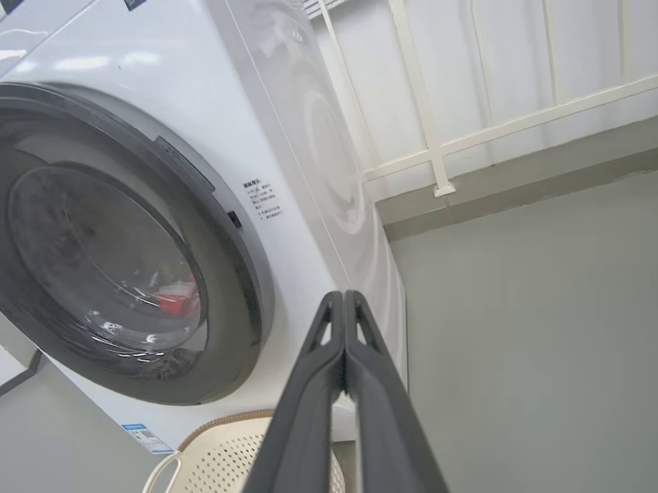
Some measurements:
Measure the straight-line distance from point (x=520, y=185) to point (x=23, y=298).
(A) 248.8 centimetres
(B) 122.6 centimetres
(B)

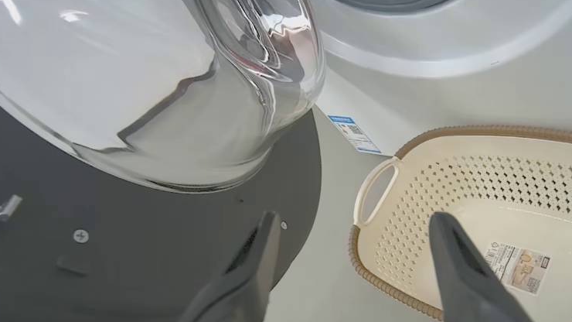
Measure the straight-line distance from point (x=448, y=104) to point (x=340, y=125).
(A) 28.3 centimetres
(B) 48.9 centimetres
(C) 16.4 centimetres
(A)

